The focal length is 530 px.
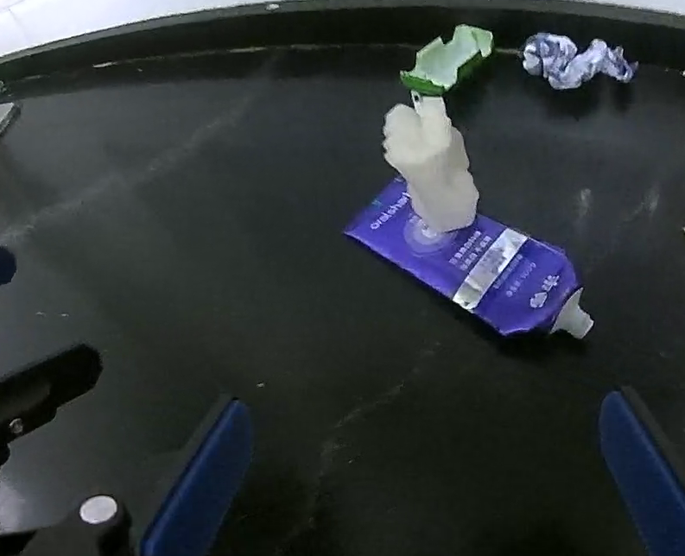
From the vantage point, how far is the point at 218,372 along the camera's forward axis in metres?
0.294

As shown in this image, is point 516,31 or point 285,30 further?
point 285,30

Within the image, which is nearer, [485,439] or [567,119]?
[485,439]

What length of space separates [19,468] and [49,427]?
0.042m

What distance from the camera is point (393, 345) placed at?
0.271 m

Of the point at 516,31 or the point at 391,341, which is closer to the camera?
the point at 391,341

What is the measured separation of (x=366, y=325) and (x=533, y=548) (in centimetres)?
14.2

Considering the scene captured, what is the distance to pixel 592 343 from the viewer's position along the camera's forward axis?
0.239 meters

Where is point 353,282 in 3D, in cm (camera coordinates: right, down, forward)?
(0.6, 0.3, 29.7)

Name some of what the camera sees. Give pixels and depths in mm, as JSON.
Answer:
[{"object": "blue-white wrapper", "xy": [582, 60], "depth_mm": 293}, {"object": "green carton", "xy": [453, 60], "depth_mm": 333}, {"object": "flattened purple tube", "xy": [470, 259], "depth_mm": 261}]

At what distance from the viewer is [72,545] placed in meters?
0.070

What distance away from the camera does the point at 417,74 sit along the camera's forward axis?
33.3 cm

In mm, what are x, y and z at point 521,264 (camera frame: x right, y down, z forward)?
(86, -6, 247)

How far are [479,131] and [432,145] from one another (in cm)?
9.1

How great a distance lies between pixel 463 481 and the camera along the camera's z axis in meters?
0.227

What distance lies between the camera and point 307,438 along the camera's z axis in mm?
260

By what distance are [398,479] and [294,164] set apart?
218mm

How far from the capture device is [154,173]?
40.2 centimetres
